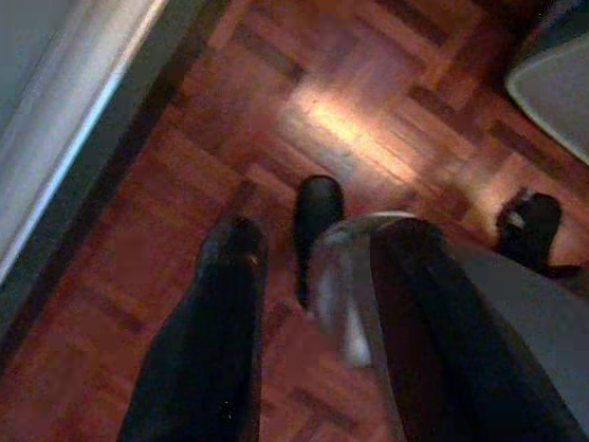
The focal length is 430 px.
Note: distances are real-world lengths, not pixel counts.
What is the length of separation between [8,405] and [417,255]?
81.4 cm

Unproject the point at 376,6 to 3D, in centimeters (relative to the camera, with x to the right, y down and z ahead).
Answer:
(11.2, -29.1, 58.0)

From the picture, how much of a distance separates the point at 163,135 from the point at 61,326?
33.1cm

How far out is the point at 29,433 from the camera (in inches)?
27.10

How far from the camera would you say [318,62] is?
1.945 feet

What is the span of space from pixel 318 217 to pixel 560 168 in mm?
362

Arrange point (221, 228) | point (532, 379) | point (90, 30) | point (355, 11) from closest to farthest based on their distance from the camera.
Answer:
1. point (532, 379)
2. point (221, 228)
3. point (90, 30)
4. point (355, 11)

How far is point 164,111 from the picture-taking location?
59.5 cm

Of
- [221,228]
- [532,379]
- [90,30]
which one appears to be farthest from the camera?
[90,30]

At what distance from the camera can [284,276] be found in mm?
649

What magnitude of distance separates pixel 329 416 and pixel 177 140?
0.490 meters

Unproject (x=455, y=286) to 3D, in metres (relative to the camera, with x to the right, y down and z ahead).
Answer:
(0.027, 0.011, 0.072)

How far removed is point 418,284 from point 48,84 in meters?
0.524

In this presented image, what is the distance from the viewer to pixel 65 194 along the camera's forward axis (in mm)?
526

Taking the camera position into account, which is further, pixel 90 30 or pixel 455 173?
pixel 455 173

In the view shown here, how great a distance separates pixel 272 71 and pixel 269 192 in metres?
0.170

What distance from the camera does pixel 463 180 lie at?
0.625 m

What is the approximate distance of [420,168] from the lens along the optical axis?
2.044 feet

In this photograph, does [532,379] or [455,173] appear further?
[455,173]

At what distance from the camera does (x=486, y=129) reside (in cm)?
61.2

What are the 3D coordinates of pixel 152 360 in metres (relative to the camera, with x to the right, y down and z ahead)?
(-0.020, 0.020, 0.061)

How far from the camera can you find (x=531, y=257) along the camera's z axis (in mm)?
618
